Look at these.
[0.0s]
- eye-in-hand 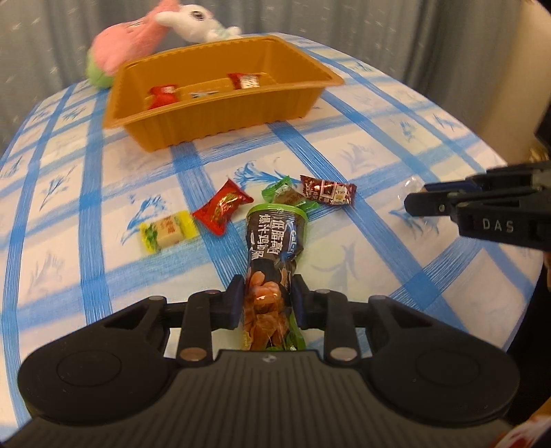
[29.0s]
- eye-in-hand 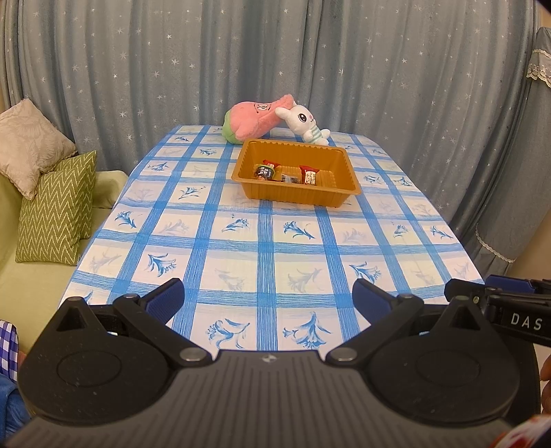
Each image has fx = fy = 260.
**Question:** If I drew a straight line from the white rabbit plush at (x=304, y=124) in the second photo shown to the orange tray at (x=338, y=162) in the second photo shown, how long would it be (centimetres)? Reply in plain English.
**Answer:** 17.4 centimeters

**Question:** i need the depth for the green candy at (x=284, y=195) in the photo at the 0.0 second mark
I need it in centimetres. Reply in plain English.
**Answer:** Estimated at 21.6 centimeters.

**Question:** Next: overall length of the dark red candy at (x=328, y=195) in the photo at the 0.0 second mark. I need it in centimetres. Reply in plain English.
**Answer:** Roughly 4.7 centimeters at its longest.

